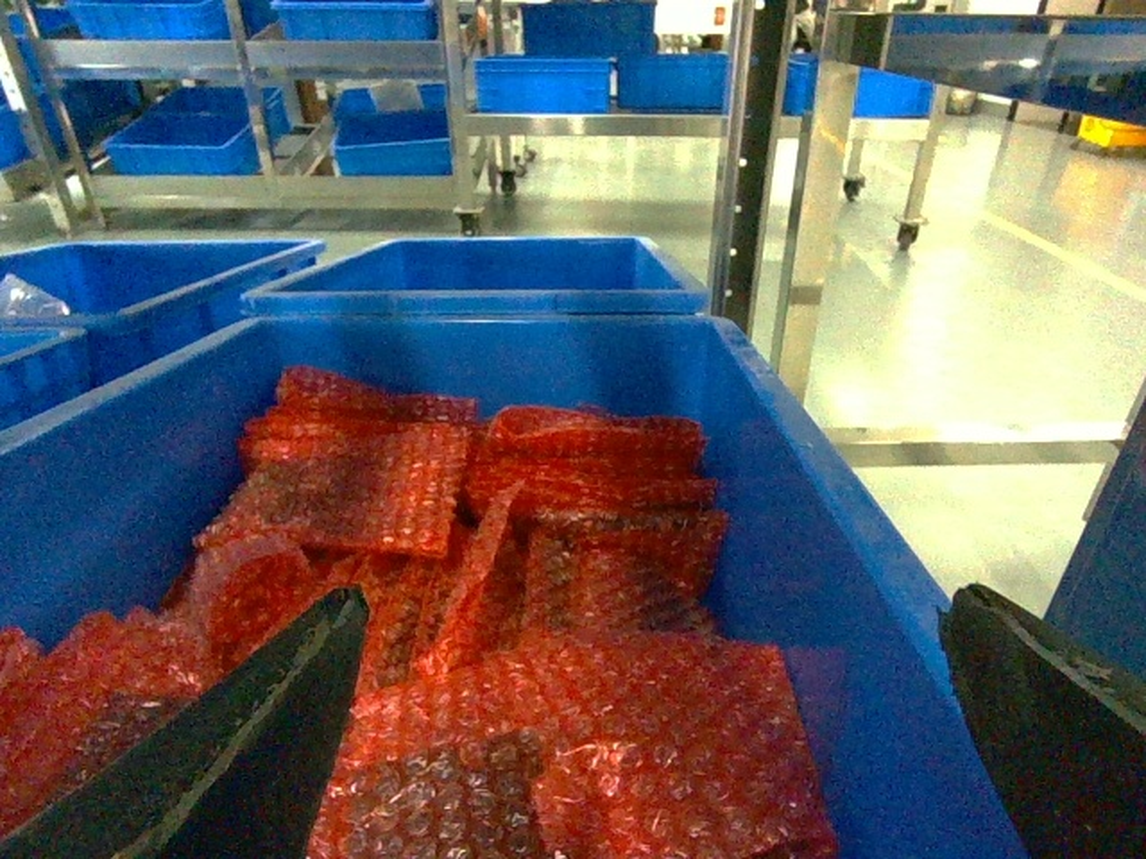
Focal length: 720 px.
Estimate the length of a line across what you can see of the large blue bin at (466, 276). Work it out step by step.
Actual size ≈ 34.5 cm
Edge pixels: (292, 276), (690, 276)
Apparent size = 690 - 292 = 398 px
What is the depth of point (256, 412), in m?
0.486
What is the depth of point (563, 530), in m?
0.414
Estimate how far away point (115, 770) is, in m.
0.065
